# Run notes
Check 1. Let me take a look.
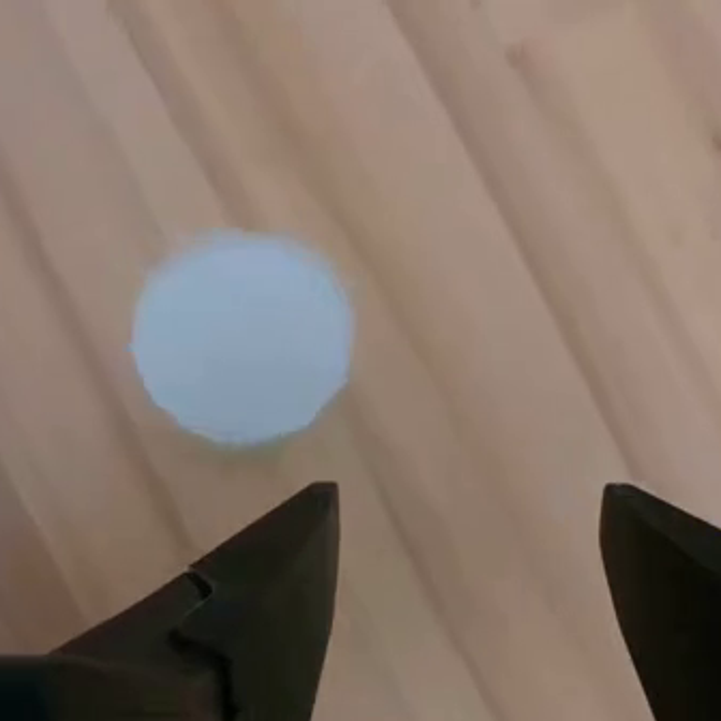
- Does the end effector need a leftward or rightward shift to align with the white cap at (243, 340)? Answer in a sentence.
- With respect to the fingers, the white cap at (243, 340) is located on the left.
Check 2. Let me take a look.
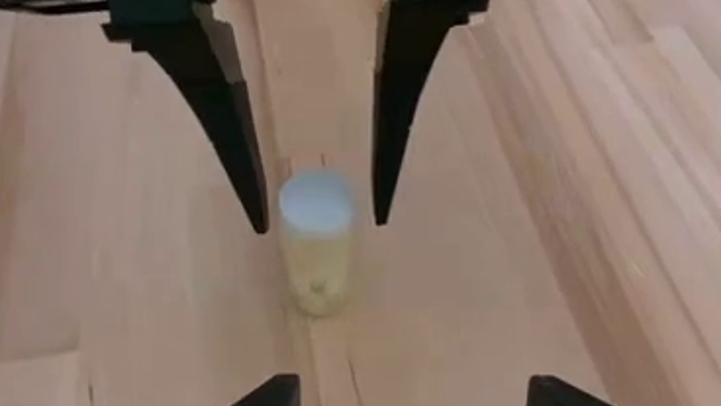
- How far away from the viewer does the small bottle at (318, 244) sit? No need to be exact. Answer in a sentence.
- The camera sees the small bottle at (318, 244) at a depth of 23 cm.
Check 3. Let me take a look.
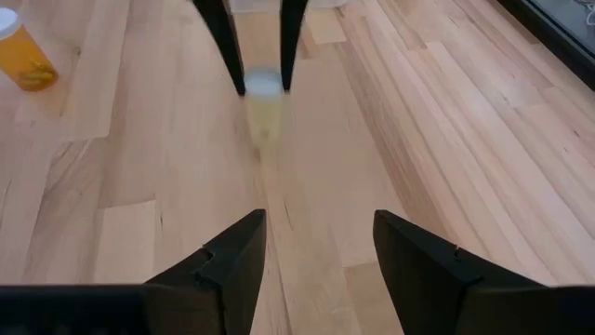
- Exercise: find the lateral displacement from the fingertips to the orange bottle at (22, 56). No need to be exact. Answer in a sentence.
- To be in line with the orange bottle at (22, 56), the fingertips should slide 28 cm to the left.
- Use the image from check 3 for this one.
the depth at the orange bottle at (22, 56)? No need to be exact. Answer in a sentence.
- The orange bottle at (22, 56) lies at roughly 30 cm from the camera.
